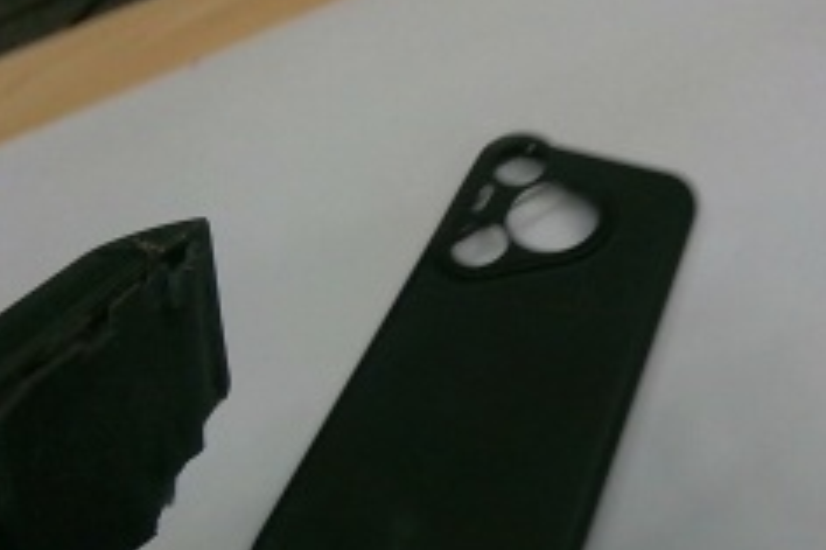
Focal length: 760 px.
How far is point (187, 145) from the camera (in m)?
0.292
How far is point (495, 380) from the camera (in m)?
0.211
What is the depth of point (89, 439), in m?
0.065
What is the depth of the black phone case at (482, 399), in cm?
21.2
